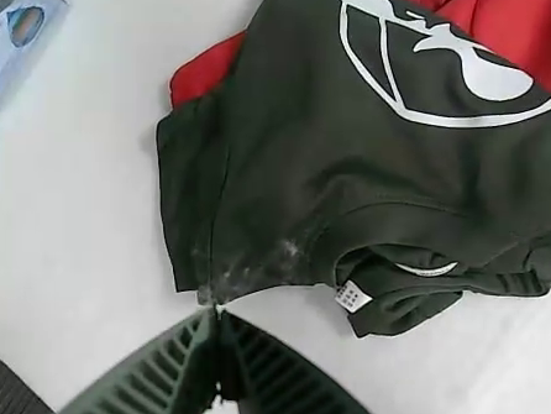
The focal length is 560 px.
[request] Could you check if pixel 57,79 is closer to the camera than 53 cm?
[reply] yes
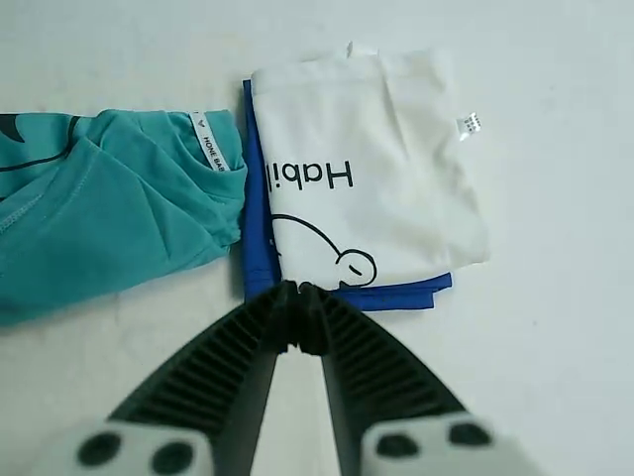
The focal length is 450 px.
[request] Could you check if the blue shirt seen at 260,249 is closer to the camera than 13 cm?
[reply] no
